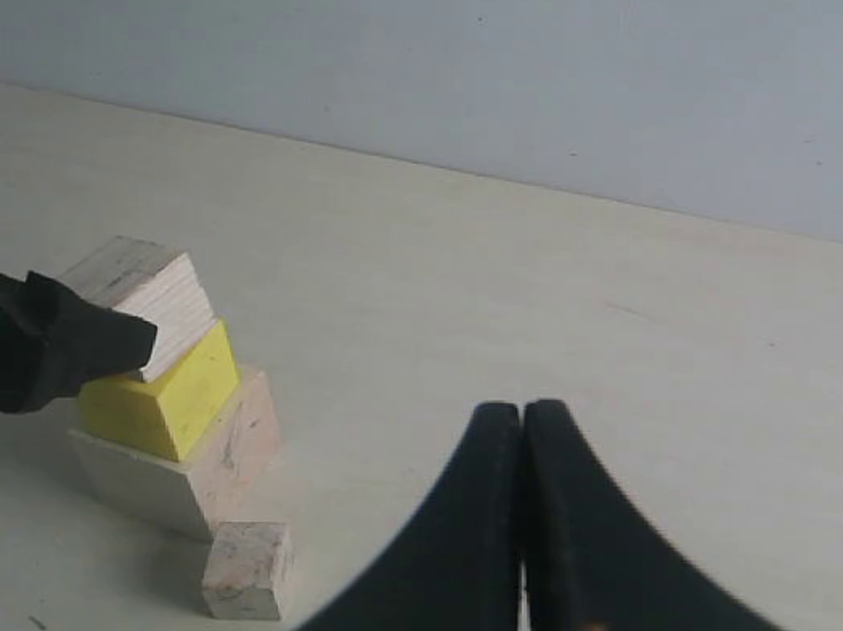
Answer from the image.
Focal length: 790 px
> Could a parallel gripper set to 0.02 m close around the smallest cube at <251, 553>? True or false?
False
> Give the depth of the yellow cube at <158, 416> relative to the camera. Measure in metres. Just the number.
0.42
